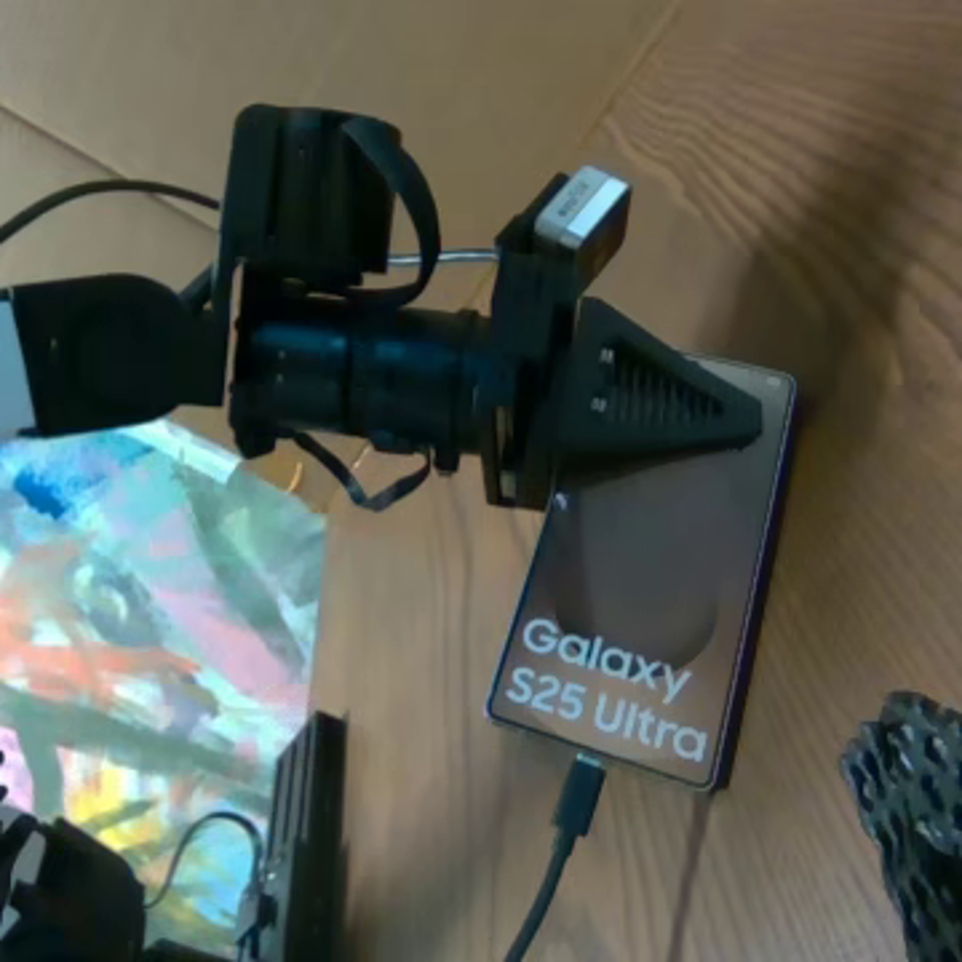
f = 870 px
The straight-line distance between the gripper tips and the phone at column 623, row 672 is 22.3 centimeters.
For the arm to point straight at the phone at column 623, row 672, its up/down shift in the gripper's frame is 11.5 centimeters down.
